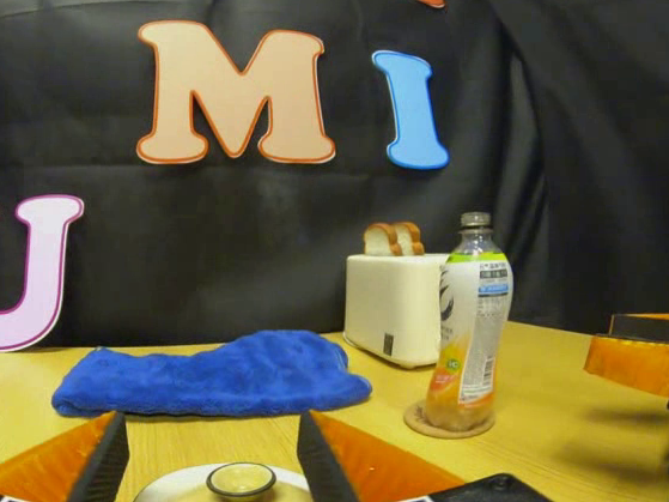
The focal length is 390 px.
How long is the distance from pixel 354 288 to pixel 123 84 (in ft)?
1.923

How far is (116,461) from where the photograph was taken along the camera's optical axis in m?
0.098

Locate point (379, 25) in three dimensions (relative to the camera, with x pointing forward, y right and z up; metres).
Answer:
(0.785, 0.156, 0.604)

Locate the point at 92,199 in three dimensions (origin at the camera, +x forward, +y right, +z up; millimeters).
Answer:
(563, -415, 105)

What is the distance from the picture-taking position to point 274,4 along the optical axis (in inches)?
26.26

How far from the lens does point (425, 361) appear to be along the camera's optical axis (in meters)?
0.515

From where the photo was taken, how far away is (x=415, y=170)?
824 mm

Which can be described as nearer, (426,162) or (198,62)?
(198,62)

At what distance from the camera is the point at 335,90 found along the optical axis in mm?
729

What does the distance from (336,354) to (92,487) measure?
0.452 m

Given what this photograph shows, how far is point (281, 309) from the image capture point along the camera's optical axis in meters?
0.715

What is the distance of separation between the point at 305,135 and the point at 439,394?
0.561 meters

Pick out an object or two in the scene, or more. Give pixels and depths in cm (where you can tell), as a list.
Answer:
- blue cloth (216,375): 39.0 cm
- lid (239,485)
- bottle (469,327): 31.3 cm

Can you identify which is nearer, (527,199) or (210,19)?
(210,19)

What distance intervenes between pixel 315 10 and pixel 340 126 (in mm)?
329

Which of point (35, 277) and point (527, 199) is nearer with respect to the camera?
point (35, 277)

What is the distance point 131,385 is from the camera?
0.327 meters

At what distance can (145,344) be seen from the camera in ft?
2.062
